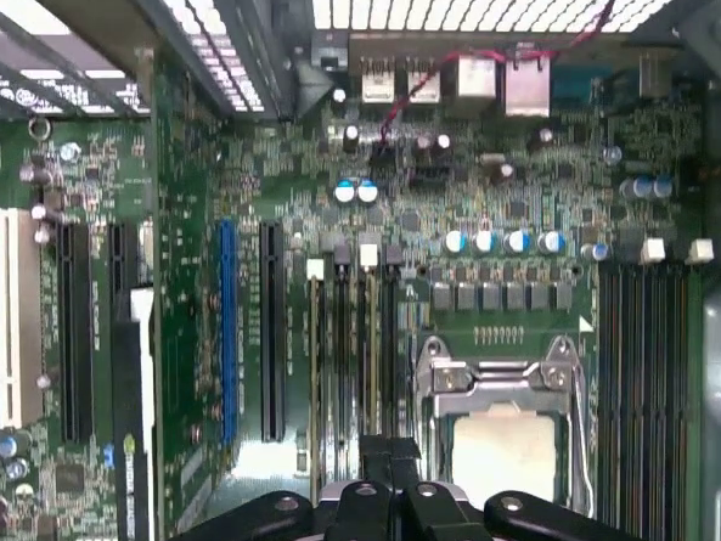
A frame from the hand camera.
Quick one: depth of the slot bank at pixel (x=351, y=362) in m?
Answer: 0.202 m.
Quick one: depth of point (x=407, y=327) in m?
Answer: 0.205 m.
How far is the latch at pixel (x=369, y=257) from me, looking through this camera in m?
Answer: 0.185 m.
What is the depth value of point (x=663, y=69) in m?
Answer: 0.184 m.
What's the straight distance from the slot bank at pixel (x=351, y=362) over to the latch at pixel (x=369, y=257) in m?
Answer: 0.048 m.
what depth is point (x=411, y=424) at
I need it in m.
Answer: 0.204 m.
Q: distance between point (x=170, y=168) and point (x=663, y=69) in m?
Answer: 0.183 m.
